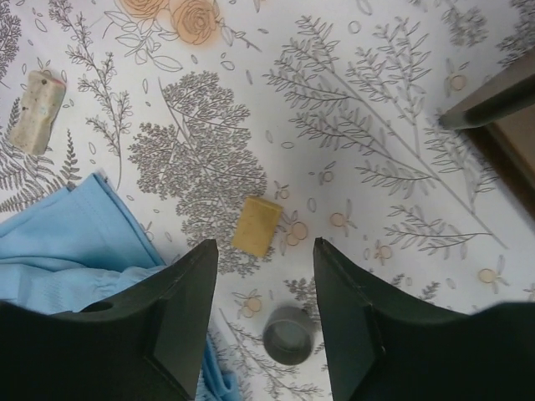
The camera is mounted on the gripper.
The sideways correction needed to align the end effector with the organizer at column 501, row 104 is 8.8cm right.
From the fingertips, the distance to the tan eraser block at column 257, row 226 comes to 4.7cm.
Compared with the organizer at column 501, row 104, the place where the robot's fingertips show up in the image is lower.
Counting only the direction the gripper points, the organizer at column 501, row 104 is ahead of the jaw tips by 2.5cm.
